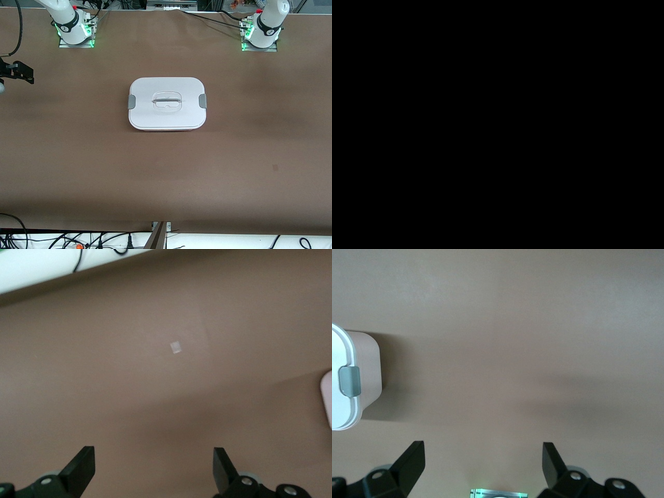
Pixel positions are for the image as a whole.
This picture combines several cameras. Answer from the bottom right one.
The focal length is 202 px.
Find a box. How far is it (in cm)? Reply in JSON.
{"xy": [347, 379], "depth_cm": 41.2}
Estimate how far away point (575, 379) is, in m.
0.573
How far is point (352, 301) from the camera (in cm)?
52.2
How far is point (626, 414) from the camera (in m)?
0.599
